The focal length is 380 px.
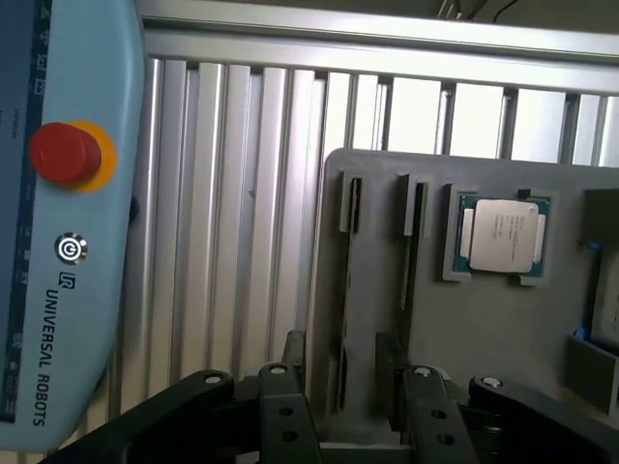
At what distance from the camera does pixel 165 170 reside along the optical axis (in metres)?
0.241

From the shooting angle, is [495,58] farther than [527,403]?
Yes

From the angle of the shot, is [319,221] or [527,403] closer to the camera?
[527,403]

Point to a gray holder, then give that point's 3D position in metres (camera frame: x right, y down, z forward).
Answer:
(484, 339), at (0.111, 0.066, 0.240)

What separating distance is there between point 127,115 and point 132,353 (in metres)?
0.150

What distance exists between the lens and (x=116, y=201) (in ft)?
0.665

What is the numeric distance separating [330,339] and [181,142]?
0.516 feet

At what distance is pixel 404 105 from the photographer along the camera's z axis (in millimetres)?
238

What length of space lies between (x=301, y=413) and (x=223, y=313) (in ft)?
0.565

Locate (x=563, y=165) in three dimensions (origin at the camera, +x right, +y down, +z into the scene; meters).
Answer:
(0.158, -0.044, 0.233)

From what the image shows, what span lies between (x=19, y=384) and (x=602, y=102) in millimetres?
388

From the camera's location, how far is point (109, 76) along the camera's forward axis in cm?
19.6

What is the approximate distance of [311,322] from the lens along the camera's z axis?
245mm

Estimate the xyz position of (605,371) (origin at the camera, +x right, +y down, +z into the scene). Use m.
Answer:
(0.165, 0.075, 0.209)

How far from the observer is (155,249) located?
24.5 centimetres

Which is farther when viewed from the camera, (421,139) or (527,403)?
(421,139)

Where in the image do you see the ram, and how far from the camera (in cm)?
[347,289], 22.9 cm

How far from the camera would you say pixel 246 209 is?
0.246 m

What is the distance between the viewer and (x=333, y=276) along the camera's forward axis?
241 millimetres
